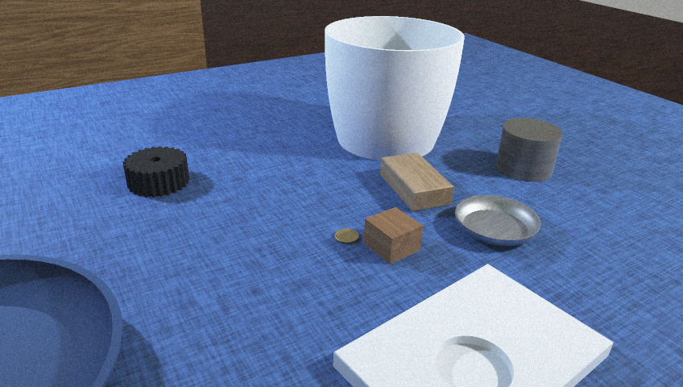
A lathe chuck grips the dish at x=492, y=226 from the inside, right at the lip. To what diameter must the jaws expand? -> About 61 mm.
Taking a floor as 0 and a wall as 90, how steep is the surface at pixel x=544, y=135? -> About 0°.
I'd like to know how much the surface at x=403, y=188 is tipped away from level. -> About 89°.
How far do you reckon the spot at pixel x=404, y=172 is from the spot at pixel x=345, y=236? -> About 88 mm.
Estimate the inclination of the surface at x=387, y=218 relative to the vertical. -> About 90°.
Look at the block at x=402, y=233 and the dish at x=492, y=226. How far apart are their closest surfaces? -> About 36 mm.
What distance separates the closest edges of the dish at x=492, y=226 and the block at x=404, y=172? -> About 12 mm.
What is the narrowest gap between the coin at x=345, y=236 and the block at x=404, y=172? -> About 55 mm.
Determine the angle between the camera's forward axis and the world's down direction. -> About 60°.
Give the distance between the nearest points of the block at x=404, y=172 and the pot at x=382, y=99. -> About 15 mm.
